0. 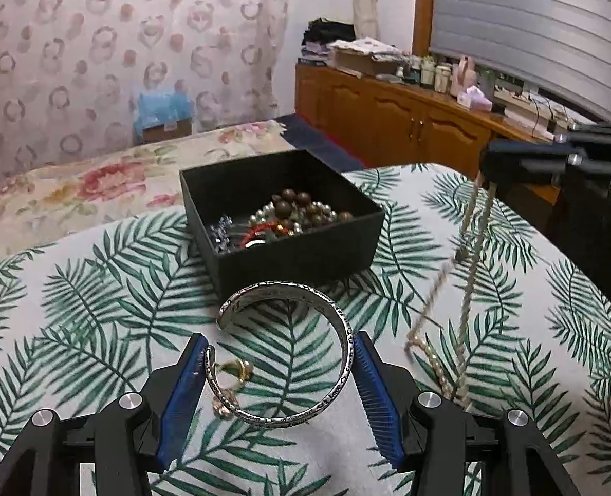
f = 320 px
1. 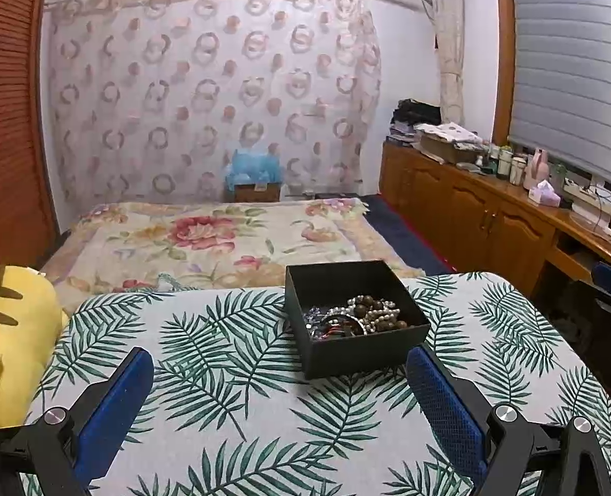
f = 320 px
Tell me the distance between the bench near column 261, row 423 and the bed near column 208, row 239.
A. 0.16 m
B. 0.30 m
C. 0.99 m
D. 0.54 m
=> C. 0.99 m
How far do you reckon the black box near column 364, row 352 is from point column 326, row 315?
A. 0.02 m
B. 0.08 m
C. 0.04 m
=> B. 0.08 m
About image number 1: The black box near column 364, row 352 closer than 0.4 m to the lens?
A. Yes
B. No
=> A. Yes
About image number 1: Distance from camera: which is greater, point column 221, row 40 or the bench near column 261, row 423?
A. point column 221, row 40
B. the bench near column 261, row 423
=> A. point column 221, row 40
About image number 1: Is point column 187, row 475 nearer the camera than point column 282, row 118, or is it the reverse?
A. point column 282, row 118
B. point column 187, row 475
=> B. point column 187, row 475
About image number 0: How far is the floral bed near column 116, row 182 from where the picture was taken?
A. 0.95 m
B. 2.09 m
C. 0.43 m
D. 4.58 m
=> A. 0.95 m
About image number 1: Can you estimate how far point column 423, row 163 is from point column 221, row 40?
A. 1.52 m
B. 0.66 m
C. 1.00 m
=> A. 1.52 m
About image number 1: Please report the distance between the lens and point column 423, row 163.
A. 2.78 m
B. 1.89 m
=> B. 1.89 m
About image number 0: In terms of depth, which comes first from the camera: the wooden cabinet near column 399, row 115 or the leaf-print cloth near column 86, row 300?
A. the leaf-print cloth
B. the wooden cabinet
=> A. the leaf-print cloth
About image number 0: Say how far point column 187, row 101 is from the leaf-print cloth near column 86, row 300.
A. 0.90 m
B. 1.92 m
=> B. 1.92 m
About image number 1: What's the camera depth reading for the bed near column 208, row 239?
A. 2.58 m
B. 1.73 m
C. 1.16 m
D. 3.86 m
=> C. 1.16 m
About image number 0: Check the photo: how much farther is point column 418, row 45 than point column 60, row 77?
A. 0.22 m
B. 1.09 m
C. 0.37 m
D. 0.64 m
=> C. 0.37 m
